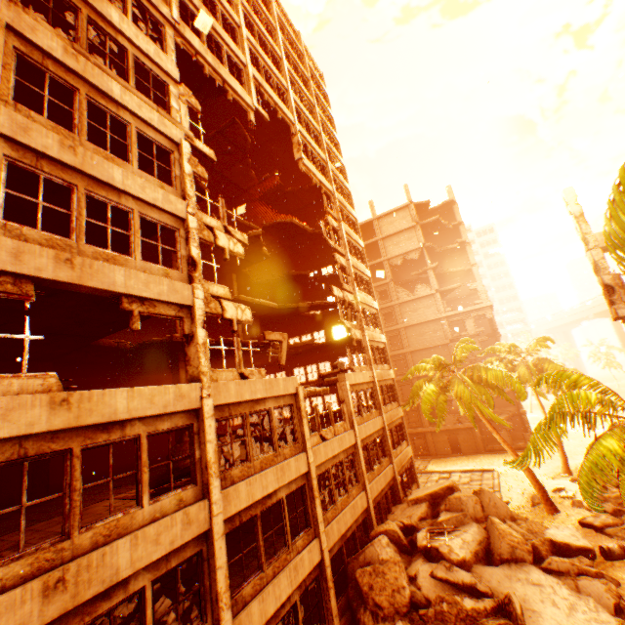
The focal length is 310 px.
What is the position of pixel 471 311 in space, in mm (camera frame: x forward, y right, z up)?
(35938, 18250, 168)

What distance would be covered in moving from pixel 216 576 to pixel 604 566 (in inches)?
609

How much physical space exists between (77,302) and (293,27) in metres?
33.8

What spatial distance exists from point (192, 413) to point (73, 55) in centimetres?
1012

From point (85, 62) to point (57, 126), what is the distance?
8.40ft

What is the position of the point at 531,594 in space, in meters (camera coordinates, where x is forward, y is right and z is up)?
(11.04, 7.74, -9.95)

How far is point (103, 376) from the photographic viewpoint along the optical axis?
2050cm

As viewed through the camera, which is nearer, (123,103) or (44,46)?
(44,46)

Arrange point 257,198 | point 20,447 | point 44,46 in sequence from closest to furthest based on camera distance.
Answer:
1. point 20,447
2. point 44,46
3. point 257,198

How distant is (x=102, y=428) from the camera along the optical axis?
6629mm

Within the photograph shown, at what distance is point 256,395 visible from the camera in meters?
10.9

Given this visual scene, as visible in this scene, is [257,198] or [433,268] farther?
[433,268]

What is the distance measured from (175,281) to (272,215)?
771 inches

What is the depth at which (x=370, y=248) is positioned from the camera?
44.8 meters

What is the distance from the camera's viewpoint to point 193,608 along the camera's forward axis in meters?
8.82

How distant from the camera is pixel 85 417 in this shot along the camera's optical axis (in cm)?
632

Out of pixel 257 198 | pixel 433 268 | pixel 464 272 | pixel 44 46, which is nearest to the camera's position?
pixel 44 46

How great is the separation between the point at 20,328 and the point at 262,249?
1285 centimetres

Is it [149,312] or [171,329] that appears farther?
[171,329]

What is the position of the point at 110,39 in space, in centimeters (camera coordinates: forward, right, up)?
(984, -635, 860)

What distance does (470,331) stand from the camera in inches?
1405

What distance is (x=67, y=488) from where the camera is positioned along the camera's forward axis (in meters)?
5.91

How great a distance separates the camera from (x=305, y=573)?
1056 centimetres
